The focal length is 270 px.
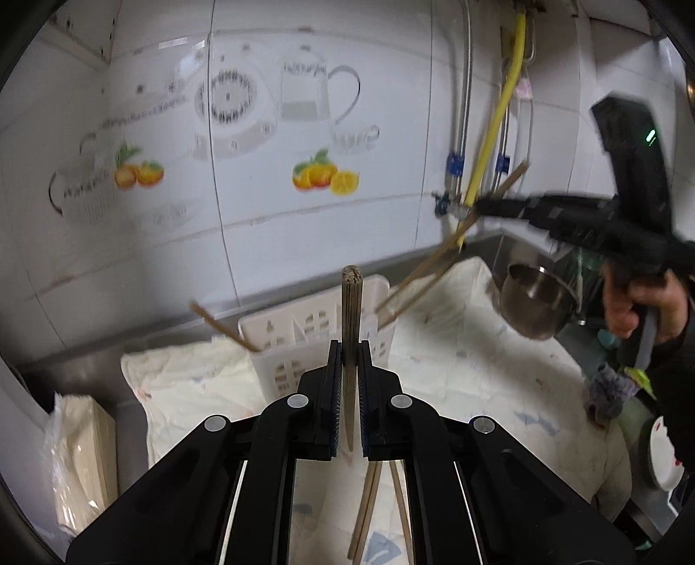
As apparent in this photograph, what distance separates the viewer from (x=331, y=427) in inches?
2.68

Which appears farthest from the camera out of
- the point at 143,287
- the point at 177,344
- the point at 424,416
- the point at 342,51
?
the point at 177,344

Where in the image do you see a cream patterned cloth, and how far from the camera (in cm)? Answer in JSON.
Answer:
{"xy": [478, 361], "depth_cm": 41.2}

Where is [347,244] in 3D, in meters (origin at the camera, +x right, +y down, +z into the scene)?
(-0.004, -0.057, 0.421)

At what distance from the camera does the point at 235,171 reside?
279mm

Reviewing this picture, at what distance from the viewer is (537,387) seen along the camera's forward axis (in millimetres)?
349

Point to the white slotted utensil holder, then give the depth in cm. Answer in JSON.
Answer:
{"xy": [300, 322], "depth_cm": 32.9}

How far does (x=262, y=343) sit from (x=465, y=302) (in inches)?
17.18

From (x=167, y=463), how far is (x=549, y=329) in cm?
58.0

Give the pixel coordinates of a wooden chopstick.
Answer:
(351,300)

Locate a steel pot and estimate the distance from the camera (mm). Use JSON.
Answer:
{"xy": [534, 300], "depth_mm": 404}

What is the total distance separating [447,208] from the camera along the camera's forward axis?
46.8cm

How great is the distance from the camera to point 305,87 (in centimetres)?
26.3

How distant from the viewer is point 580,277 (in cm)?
47.6

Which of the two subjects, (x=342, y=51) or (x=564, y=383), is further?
(x=564, y=383)

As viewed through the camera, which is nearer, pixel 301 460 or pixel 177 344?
pixel 301 460

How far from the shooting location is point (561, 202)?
163mm

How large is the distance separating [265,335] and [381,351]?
15.9 cm

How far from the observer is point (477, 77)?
0.360 metres

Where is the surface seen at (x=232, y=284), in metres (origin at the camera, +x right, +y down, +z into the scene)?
(-0.165, 0.004, 0.352)

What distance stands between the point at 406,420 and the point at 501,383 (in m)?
0.404
